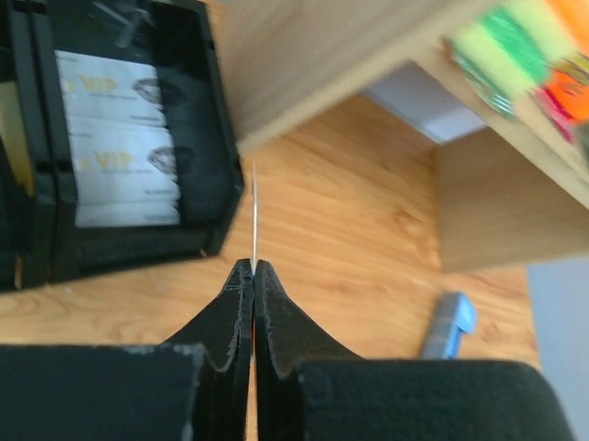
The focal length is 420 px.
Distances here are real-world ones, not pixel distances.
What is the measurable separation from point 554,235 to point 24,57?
526 mm

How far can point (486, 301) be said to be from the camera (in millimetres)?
646

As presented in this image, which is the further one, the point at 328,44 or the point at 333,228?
the point at 333,228

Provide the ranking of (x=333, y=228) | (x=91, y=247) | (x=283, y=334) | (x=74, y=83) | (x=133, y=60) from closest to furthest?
1. (x=283, y=334)
2. (x=91, y=247)
3. (x=74, y=83)
4. (x=133, y=60)
5. (x=333, y=228)

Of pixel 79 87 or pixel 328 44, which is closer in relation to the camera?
pixel 328 44

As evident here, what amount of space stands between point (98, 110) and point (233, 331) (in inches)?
10.62

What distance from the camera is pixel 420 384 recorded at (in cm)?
3.3

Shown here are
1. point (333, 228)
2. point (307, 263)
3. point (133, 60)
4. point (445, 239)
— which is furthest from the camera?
point (445, 239)

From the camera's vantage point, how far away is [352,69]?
226 mm

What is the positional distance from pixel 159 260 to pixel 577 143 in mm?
325

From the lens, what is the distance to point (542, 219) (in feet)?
1.655

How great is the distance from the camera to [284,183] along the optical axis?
0.422 metres

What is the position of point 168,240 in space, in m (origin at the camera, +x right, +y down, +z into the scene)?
(-0.085, 0.013, 0.275)

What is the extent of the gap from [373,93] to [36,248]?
47.5 cm

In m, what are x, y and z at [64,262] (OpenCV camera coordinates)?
(-0.129, 0.024, 0.223)

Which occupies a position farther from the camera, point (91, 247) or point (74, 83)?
point (74, 83)

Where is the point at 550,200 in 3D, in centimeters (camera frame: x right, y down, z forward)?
(29.2, -2.3, 50.2)

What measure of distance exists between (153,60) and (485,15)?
9.53 inches

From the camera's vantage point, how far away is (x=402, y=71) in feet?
1.775

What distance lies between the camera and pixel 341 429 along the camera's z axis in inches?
1.19

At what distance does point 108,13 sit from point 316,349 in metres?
0.277

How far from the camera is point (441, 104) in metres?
0.603

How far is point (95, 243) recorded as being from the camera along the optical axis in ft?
0.789
